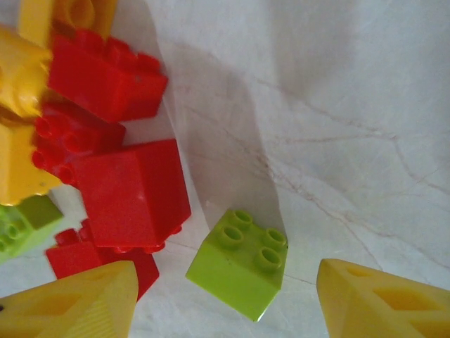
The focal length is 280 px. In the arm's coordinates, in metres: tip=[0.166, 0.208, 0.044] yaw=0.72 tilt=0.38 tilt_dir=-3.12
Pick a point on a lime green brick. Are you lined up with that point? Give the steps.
Lime green brick: pixel (239, 264)
Where the gripper would land: (229, 266)
Gap right in the picture ≈ 0.003 m
Gap up in the picture ≈ 0.001 m
Picture right, in the arm's axes = (cos(yaw), sin(yaw)) = (cos(0.72), sin(0.72)) = (0.752, 0.659)
Picture up, in the arm's axes = (-sin(yaw), cos(yaw)) = (-0.659, 0.752)
Move = gap right * picture right + gap up * picture up = 0.003 * (0.752, 0.659) + 0.001 * (-0.659, 0.752) = (0.002, 0.003) m
New position = tip + move = (0.166, 0.208) + (0.002, 0.003) = (0.168, 0.211) m
Distance to move = sqrt(0.002^2 + 0.003^2) = 0.004 m
Lined up (within 0.02 m)? 0.004 < 0.02, so yes
